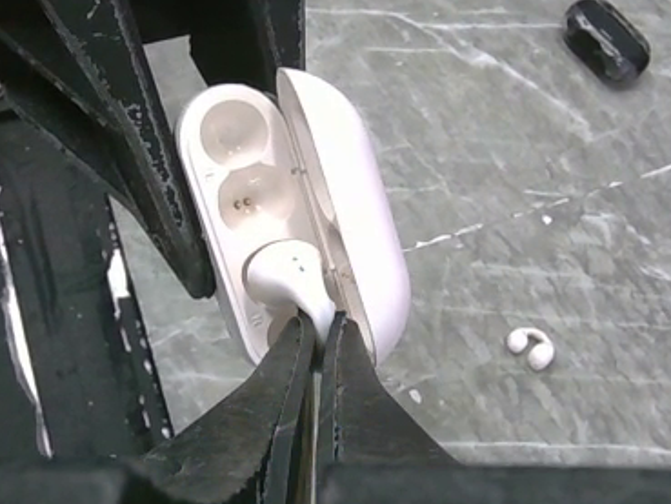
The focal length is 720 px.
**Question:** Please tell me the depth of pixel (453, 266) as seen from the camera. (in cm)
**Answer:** It's 44 centimetres away.

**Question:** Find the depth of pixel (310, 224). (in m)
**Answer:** That's 0.16 metres.

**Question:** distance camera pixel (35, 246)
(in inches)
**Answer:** I'd say 16 inches.

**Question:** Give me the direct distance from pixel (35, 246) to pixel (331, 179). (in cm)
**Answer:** 32 centimetres

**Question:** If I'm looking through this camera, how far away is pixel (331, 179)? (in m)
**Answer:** The depth is 0.14 metres.

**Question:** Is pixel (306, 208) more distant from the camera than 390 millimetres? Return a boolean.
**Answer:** False

